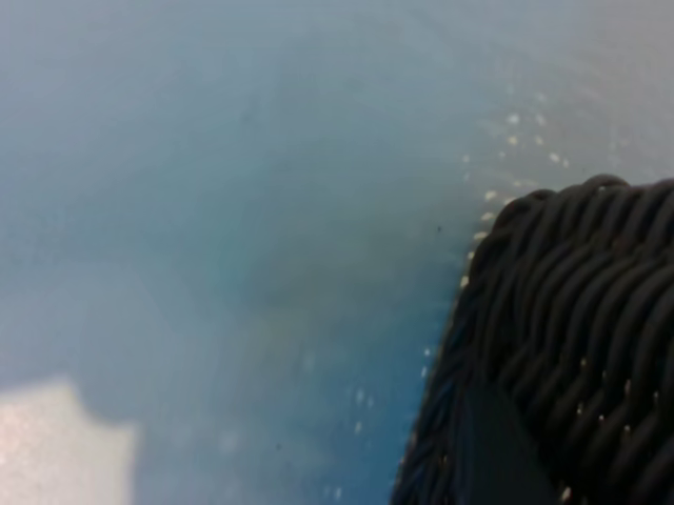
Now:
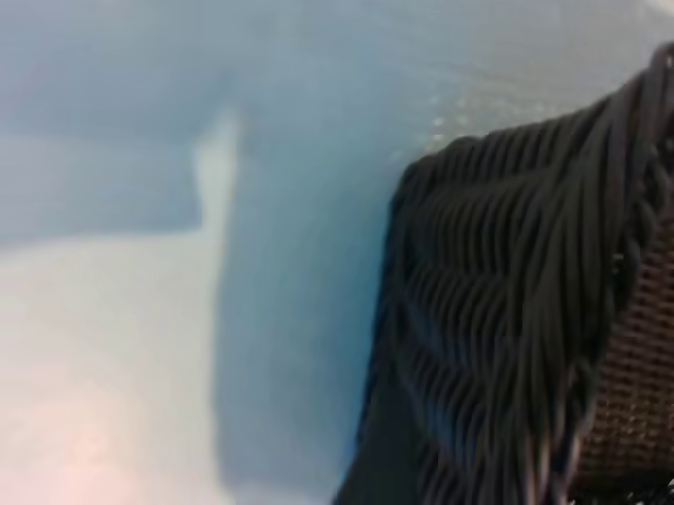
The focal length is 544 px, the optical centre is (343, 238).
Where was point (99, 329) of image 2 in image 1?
out of view
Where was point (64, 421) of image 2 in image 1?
out of view
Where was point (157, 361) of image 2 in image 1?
out of view
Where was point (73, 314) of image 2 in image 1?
out of view
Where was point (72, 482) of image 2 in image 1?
out of view
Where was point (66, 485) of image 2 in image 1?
out of view
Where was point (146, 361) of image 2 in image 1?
out of view
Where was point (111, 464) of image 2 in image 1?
out of view
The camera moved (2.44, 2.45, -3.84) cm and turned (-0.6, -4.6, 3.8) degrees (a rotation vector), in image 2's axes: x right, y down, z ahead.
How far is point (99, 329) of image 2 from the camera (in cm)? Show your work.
Match in image 1: out of view, so can't triangulate
Depth ≈ 10.6 cm
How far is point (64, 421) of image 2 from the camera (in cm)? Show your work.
Match in image 1: out of view, so can't triangulate
Depth ≈ 10.6 cm
